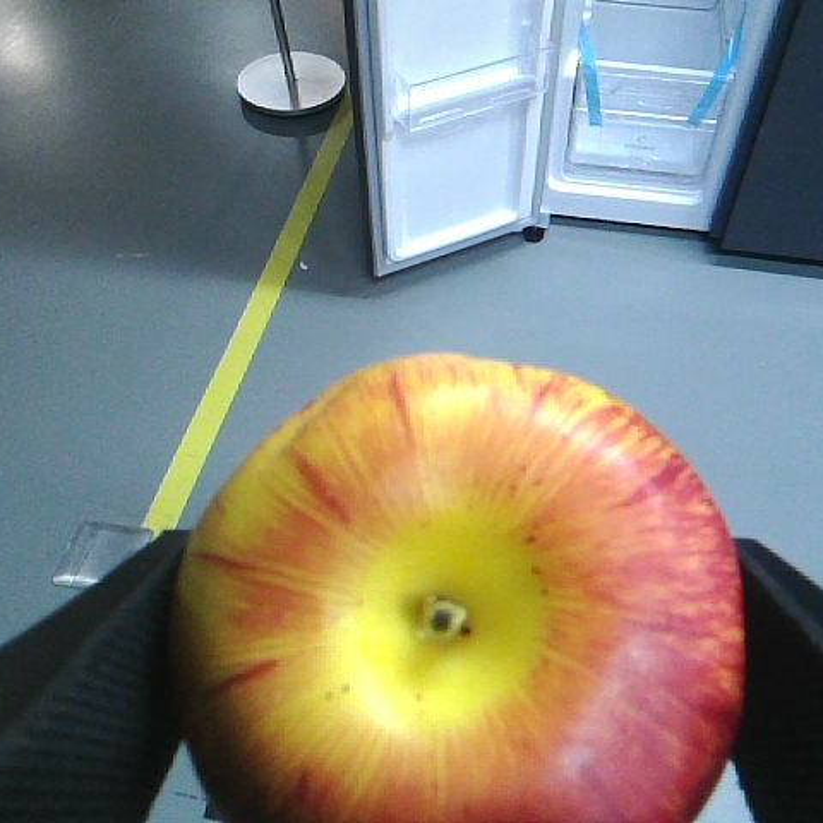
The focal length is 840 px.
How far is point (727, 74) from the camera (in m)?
1.61
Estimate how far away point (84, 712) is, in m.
0.08
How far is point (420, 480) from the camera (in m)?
0.10
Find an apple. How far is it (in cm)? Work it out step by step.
Pixel: (456, 600)
Opposite edges: (177, 588), (739, 588)
Size in pixels = 739 − 177 = 562 px
Real size ≈ 6.8 cm
Depth = focal length × real size ÷ size in pixels = 840 × 6.8 ÷ 562 = 10.2 cm
